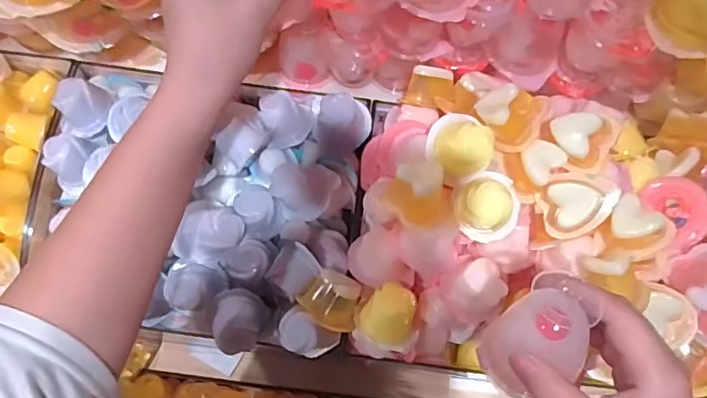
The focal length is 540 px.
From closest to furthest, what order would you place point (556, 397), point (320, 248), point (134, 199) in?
point (556, 397) < point (134, 199) < point (320, 248)

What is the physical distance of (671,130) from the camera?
509 millimetres

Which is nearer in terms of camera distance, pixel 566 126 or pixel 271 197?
pixel 566 126

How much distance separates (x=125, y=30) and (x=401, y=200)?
311 millimetres

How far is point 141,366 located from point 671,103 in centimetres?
62.5

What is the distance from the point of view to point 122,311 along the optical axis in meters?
0.354

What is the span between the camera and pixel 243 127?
500mm

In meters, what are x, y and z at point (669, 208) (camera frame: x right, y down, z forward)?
(0.273, 0.008, 0.467)

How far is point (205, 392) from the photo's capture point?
0.655 m

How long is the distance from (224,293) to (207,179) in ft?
0.369

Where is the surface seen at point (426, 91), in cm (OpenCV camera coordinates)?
(7.1, -10.4, 52.3)

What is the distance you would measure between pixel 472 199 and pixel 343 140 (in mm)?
148

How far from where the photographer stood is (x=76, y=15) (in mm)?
489

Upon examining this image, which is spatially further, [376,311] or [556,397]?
[376,311]

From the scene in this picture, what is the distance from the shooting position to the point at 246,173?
550mm

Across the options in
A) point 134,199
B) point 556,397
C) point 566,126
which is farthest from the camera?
point 566,126

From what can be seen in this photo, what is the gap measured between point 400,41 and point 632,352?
13.14 inches

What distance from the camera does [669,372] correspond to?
0.974ft

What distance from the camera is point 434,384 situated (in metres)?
0.646

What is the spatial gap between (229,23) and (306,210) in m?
0.203

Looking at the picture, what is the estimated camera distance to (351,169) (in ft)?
1.733

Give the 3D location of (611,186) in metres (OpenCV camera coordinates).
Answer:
(0.213, -0.010, 0.445)

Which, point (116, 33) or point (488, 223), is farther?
point (116, 33)
